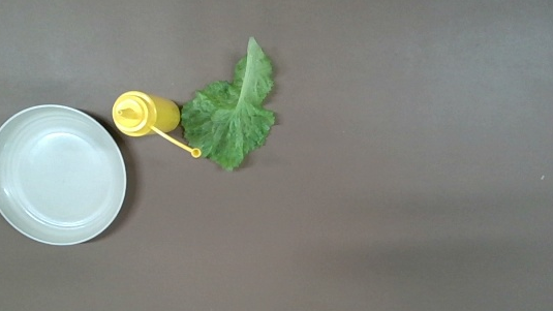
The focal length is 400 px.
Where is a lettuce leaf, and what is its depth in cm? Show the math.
Pixel: (225, 122)
Edges: (199, 148), (271, 76)
Size in the image = √((271 − 199)² + (148 − 76)²) = 102 px
Real size ≈ 13.8 cm
Distance = focal length × real size ÷ size in the image = 400 × 13.8 ÷ 102 = 54.1 cm
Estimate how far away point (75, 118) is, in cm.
54.6
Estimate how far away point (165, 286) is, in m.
0.602
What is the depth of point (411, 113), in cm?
55.1
